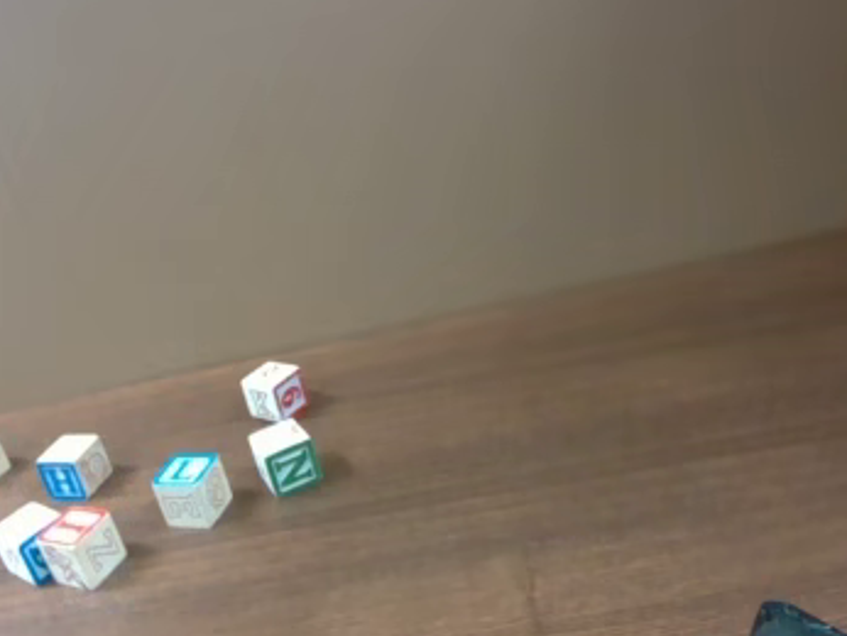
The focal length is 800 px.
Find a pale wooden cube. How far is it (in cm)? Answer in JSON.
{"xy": [84, 546], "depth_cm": 41.1}
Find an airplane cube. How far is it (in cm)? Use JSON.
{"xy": [192, 492], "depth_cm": 43.6}
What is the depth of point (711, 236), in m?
0.628
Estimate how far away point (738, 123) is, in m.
0.592
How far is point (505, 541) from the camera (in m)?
0.381
